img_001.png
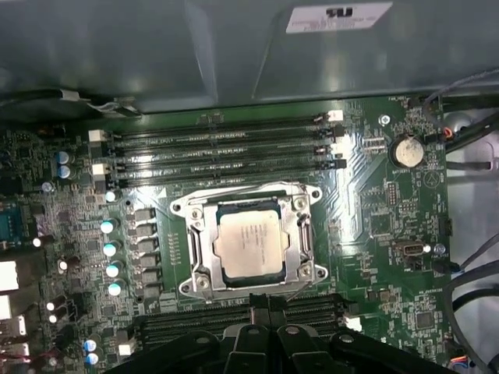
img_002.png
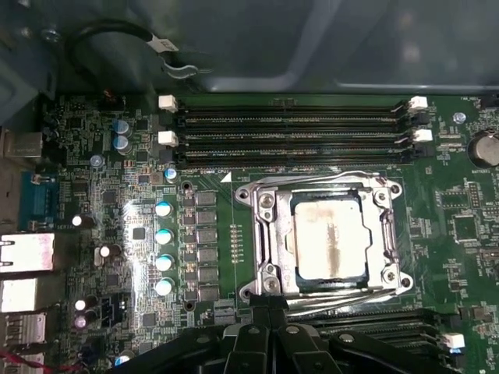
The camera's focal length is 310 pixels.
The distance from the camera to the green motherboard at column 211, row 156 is 18.3 centimeters.
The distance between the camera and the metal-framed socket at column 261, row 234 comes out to 17.6 centimeters.
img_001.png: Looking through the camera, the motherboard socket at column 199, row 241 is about 20.7 centimeters away.
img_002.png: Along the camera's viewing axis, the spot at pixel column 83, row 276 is 16.7 centimeters out.
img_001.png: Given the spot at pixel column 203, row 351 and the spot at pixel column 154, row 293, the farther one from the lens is the spot at pixel column 154, row 293.
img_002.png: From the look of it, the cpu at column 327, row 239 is 17.6 centimeters from the camera.
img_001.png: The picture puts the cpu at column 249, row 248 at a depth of 20.7 centimeters.
